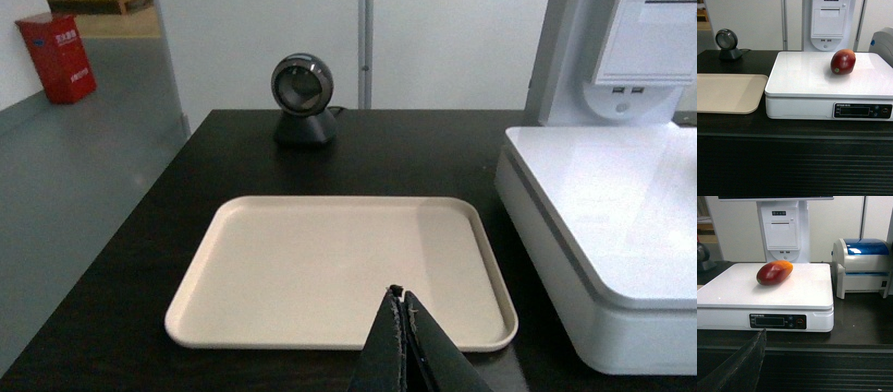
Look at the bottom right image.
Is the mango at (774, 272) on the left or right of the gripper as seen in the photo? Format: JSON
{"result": "left"}
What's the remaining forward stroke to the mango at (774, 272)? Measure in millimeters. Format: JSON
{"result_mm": 317}
